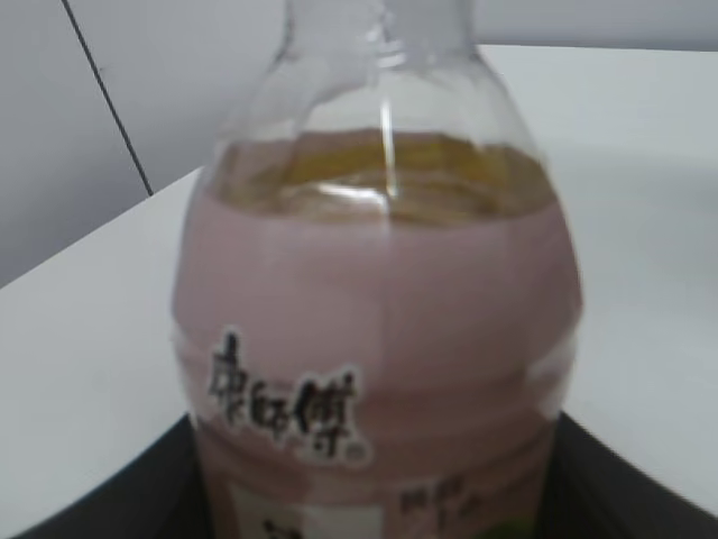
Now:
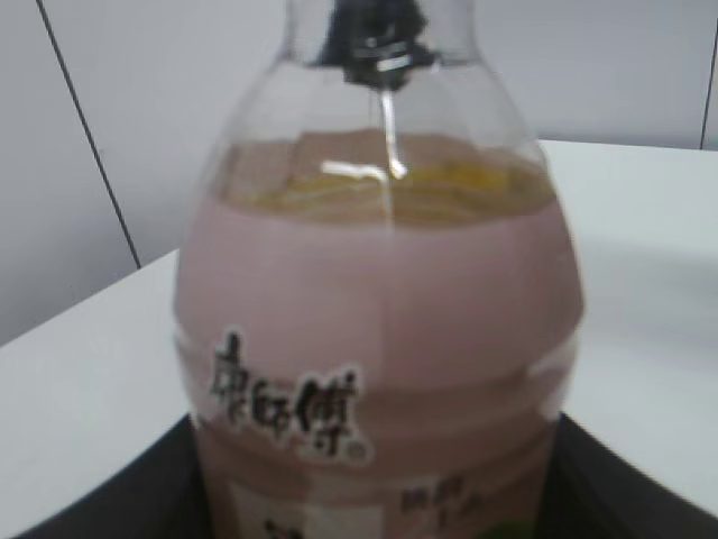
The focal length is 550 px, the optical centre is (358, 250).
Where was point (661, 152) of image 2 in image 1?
[697, 53]
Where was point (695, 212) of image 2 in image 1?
out of view
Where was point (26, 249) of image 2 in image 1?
[28, 182]
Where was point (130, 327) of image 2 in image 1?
[141, 257]
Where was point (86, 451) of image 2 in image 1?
[106, 382]
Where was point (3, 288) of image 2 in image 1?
[10, 222]
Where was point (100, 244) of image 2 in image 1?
[104, 174]
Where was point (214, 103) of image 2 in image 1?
[212, 18]
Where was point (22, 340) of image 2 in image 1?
[33, 274]
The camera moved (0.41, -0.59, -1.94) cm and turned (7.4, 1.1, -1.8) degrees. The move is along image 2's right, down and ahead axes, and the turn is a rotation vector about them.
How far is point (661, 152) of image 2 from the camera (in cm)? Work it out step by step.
In image 1: (697, 53)
Lens distortion: small
Corrected for the turn = (697, 53) rotated by (-7.4, -1.1, 1.8) degrees = (676, 142)
Shift in x = 676 - 661 = 15 px
Pixels from centre = 676 - 358 = 318 px
Depth = (focal length · move right - pixels from centre · move ahead) / shift = (550 · 0.41 - 318 · (-1.94)) / 15 = (225.5 - (-616.92)) / 15 = 842.42 / 15 = 56.2 cm
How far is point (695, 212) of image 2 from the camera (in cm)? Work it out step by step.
In image 1: out of view, so can't triangulate
Depth ≈ 45.0 cm
